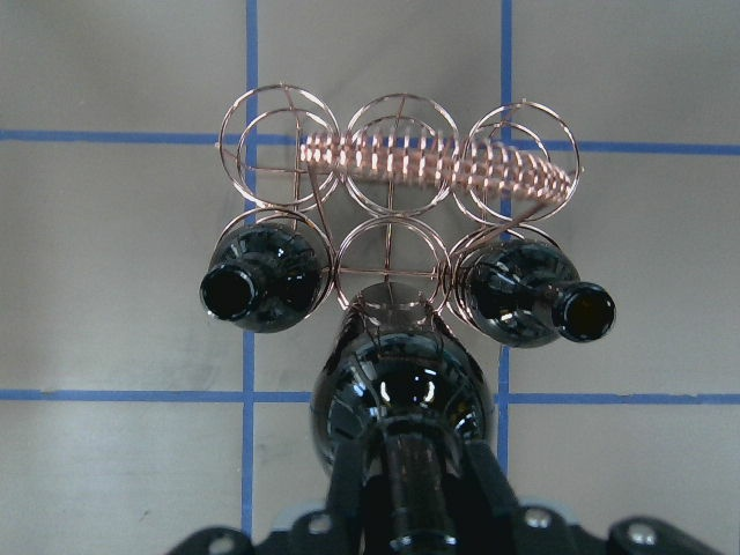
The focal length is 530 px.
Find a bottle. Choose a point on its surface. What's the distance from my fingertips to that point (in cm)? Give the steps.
Where the fingertips would meet: pixel (413, 474), depth: about 16.0 cm
Bottle: pixel (523, 291), depth: about 31.8 cm
Forward = object depth - fingertip depth = 31.8 - 16.0 = 15.8 cm
Right of the fingertips: about 7.6 cm
Down from the fingertips: about -4.9 cm
Straight-line distance = sqrt(forward^2 + right^2 + down^2) = sqrt(15.8^2 + 7.6^2 + (-4.9)^2) = 18.2 cm
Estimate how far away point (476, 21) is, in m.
0.497
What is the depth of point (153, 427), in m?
0.493
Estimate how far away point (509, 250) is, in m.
0.341
